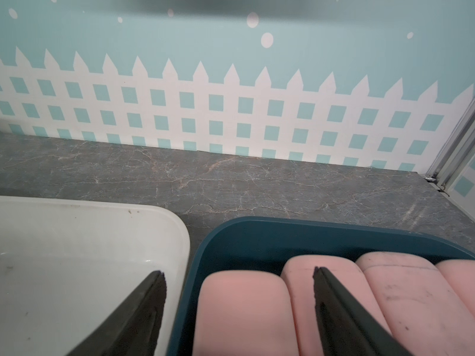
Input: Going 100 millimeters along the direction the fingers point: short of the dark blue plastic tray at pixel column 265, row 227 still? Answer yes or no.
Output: no
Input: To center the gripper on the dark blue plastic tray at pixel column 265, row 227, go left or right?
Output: right
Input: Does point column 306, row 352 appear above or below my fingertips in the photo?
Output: below
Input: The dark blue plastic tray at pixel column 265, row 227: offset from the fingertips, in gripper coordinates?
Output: right by 25 millimeters / down by 40 millimeters / forward by 84 millimeters
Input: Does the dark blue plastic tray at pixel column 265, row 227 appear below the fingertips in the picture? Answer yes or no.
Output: no
